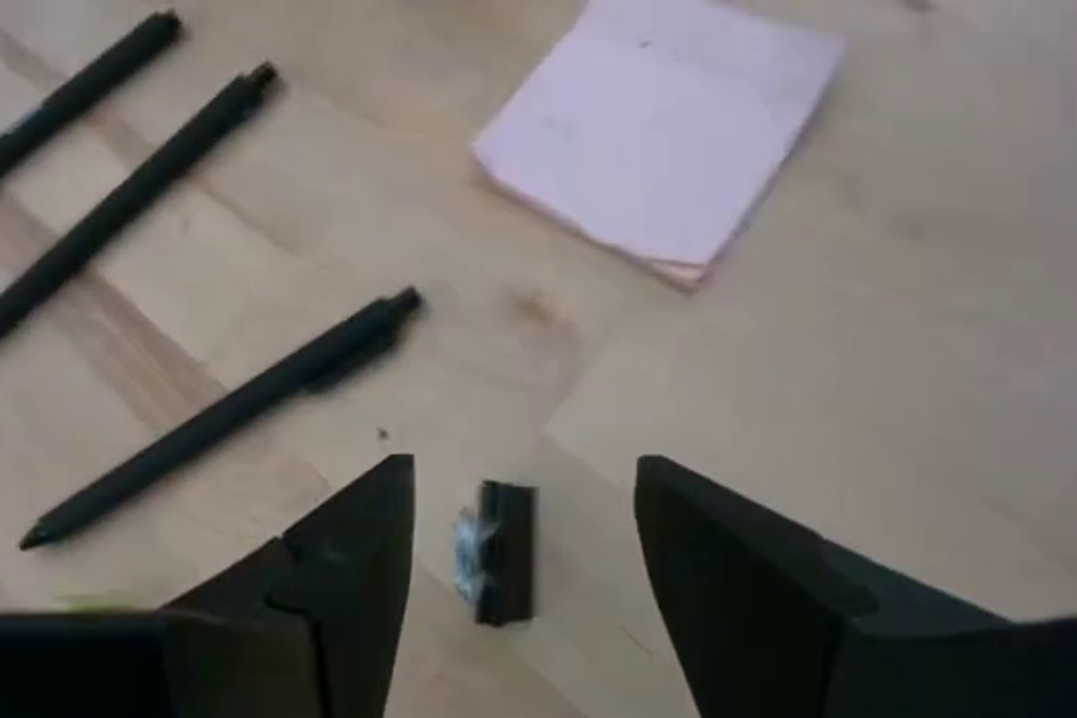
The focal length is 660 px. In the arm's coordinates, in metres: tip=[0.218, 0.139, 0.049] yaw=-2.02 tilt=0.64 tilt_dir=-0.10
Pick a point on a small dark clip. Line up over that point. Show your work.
Small dark clip: at (501, 548)
Spot straight below the gripper: (565, 496)
Offset right in the image ≈ -0.015 m
Offset up in the image ≈ -0.013 m
Image right, in the arm's axes = (cos(yaw), sin(yaw)) = (cos(-2.02), sin(-2.02)) = (-0.434, -0.901)
Image up, in the arm's axes = (-sin(yaw), cos(yaw)) = (0.901, -0.434)
Move = offset right × image right + offset up × image up = -0.015 × (-0.434, -0.901) + (-0.013) × (0.901, -0.434) = (-0.005, 0.019) m
Goal = tip + move = (0.218, 0.139) + (-0.005, 0.019) = (0.213, 0.158) m
Distance to move = √((-0.005)² + 0.019²) = 0.01965 m
Already lined up (within 0.02 m)? 0.01965 < 0.02, so yes
